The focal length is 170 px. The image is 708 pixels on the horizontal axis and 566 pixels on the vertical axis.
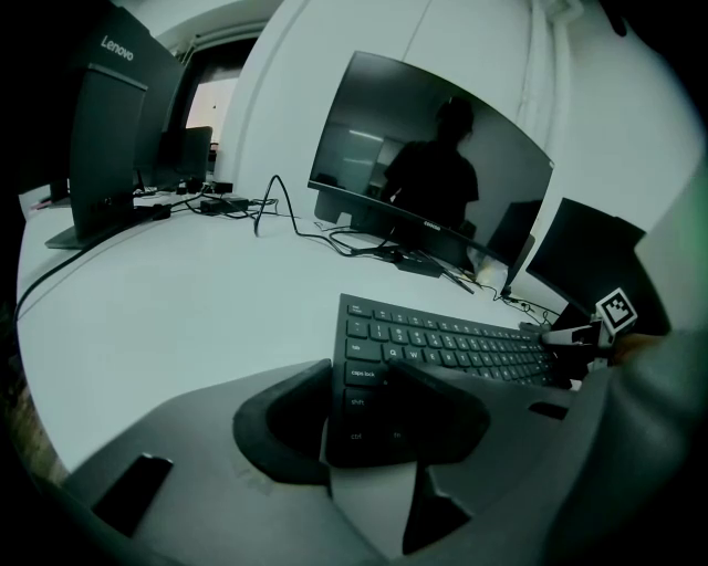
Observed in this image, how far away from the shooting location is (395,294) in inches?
10.13

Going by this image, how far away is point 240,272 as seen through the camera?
7.18 inches

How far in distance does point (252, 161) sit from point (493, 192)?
76.2 centimetres

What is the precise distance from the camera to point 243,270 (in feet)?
0.62

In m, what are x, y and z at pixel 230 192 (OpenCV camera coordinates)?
(-0.388, -0.273, 0.408)

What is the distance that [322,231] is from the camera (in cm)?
42.3

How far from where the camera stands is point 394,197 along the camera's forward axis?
351mm

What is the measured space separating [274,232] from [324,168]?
0.18m

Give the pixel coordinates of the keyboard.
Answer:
[443, 337]

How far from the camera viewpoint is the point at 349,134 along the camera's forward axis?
290 mm

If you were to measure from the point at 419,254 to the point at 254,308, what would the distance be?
17.03 inches

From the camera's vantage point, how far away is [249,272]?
0.19m

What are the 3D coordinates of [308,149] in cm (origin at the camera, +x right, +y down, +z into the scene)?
(-16.2, -44.1, 46.3)

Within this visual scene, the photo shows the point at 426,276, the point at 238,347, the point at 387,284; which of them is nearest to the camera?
the point at 238,347

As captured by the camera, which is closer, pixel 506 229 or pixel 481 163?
pixel 481 163

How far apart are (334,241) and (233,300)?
26.9 centimetres

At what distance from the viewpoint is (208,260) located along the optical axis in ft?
0.58

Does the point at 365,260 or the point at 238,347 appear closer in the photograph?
the point at 238,347
